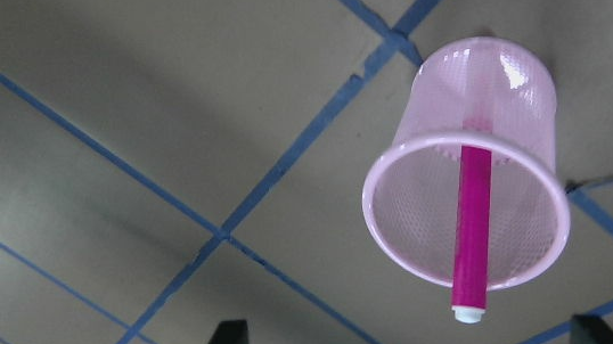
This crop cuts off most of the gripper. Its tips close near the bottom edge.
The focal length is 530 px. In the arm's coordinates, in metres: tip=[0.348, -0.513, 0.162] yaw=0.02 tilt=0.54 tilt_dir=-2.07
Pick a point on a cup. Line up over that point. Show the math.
Cup: at (503, 87)
Spot straight below the gripper: (457, 145)
Error right in the image ≈ 0.017 m
Error up in the image ≈ 0.023 m
Image right, in the arm's axes = (cos(yaw), sin(yaw)) = (cos(0.02), sin(0.02)) = (1.000, 0.020)
Image up, in the arm's axes = (-sin(yaw), cos(yaw)) = (-0.020, 1.000)
Move = error right × image right + error up × image up = 0.017 × (1.000, 0.020) + 0.023 × (-0.020, 1.000) = (0.017, 0.023) m
Goal = tip + move = (0.348, -0.513) + (0.017, 0.023) = (0.365, -0.490) m
Length of the move = √(0.017² + 0.023²) = 0.029 m
Lined up already (within 0.02 m)? 0.029 ≥ 0.02, so no
